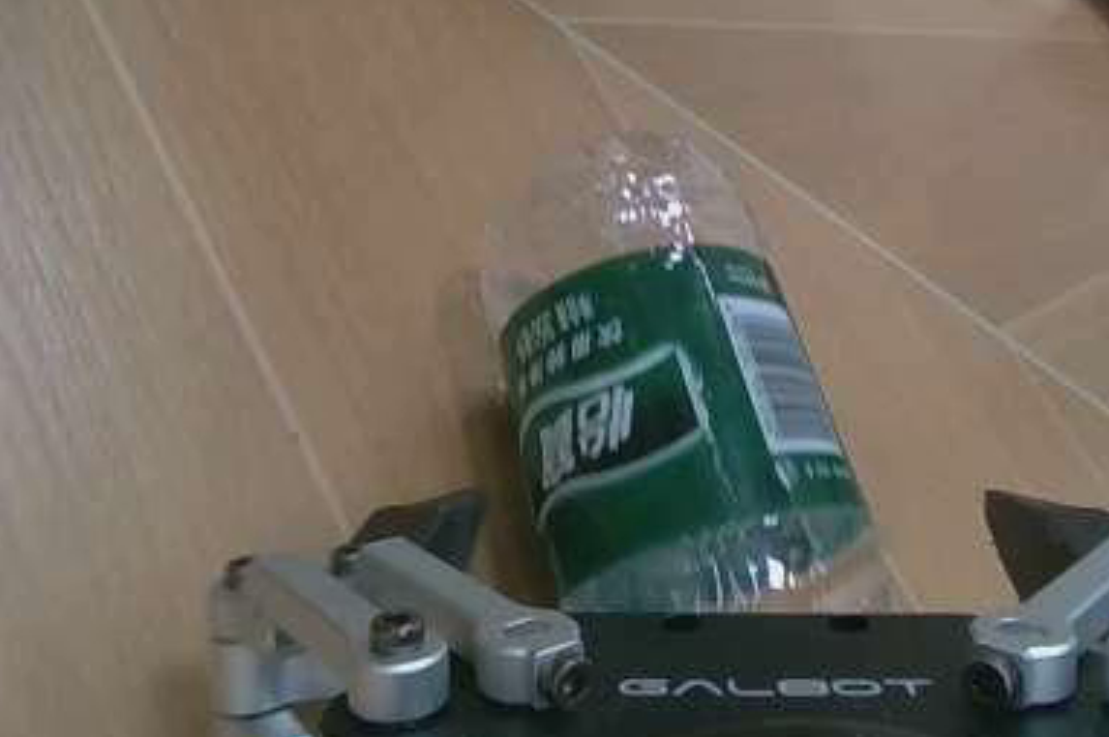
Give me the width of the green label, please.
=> 0.056 m.
